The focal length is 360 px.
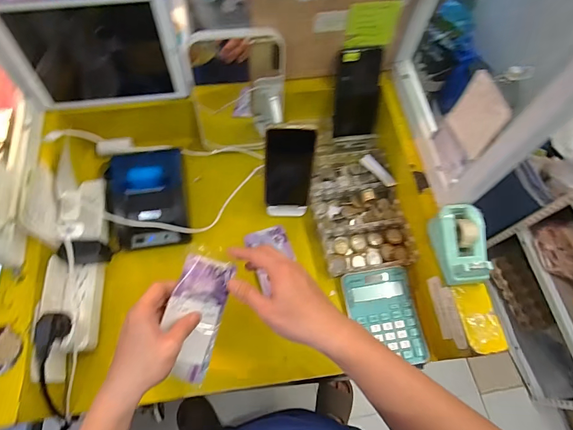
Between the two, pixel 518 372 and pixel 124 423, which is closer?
pixel 124 423

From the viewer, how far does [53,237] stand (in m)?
0.499

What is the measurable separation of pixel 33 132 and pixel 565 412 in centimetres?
176.3

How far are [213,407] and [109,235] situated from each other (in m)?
0.901

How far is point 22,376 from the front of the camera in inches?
16.45

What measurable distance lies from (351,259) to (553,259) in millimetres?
986

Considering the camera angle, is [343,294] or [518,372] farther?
[518,372]

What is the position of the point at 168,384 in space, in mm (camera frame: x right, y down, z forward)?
(-169, 240, 504)

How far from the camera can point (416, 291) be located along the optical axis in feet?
1.940

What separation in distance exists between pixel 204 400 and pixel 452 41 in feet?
5.893

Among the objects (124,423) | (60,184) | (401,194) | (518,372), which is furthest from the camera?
(518,372)

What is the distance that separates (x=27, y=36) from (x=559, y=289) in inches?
61.28

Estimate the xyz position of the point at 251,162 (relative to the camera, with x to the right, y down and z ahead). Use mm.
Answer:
(-66, -98, 673)

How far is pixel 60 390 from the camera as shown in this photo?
0.493 metres

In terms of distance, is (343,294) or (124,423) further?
(343,294)

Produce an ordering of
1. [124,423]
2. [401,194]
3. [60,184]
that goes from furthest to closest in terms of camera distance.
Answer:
[401,194] > [60,184] > [124,423]

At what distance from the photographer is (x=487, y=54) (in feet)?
6.163

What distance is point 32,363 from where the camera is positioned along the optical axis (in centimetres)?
42.8

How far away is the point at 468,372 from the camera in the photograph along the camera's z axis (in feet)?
4.474

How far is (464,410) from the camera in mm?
356

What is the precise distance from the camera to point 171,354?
15.66 inches

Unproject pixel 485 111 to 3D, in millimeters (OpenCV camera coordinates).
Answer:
(234, -122, 441)

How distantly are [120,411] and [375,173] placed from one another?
1.655 ft
